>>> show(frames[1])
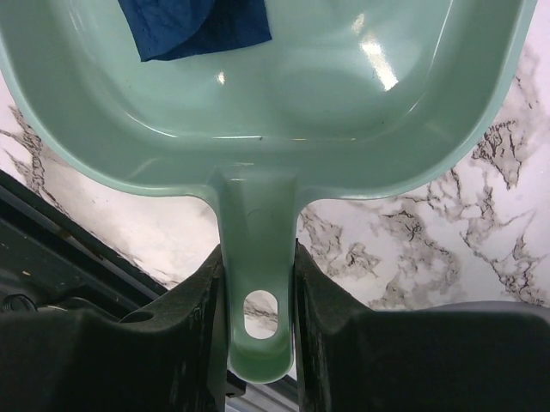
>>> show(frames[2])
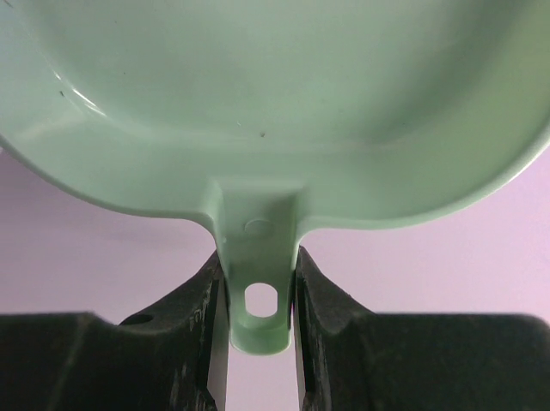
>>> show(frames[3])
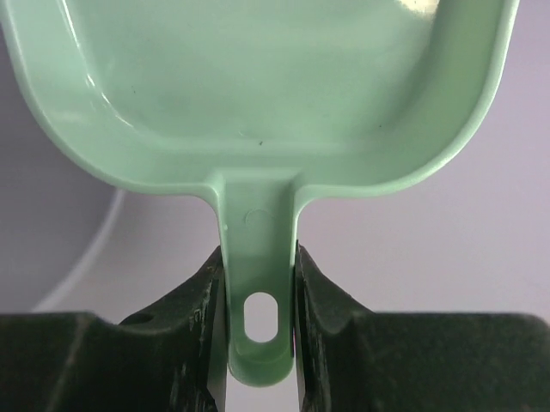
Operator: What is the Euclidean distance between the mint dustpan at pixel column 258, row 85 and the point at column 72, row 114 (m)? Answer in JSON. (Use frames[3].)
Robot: {"answer_m": 0.063}
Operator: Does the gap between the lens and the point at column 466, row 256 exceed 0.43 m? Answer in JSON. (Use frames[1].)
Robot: {"answer": false}
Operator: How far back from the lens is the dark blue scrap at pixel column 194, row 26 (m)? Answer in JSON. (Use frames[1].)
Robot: {"answer_m": 0.103}
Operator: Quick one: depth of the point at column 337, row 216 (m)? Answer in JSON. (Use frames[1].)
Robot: {"answer_m": 0.177}
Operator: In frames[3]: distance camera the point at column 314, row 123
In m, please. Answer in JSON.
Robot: {"answer_m": 0.127}
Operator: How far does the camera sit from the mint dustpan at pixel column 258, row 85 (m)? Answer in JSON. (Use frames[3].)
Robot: {"answer_m": 0.123}
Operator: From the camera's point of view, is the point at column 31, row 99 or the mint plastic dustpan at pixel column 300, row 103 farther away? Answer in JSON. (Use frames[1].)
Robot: {"answer": "mint plastic dustpan at pixel column 300, row 103"}
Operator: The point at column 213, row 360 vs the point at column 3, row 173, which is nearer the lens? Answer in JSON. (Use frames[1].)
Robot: {"answer": "point at column 213, row 360"}
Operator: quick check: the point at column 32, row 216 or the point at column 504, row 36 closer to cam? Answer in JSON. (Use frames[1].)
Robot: {"answer": "point at column 504, row 36"}
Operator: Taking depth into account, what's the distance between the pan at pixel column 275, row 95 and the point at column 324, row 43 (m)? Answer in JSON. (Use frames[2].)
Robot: {"answer_m": 0.021}
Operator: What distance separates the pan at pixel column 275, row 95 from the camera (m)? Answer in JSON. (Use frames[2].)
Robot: {"answer_m": 0.107}
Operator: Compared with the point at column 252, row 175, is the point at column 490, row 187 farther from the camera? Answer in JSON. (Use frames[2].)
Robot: {"answer": false}
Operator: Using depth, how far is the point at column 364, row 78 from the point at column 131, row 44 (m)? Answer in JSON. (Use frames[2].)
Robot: {"answer_m": 0.071}
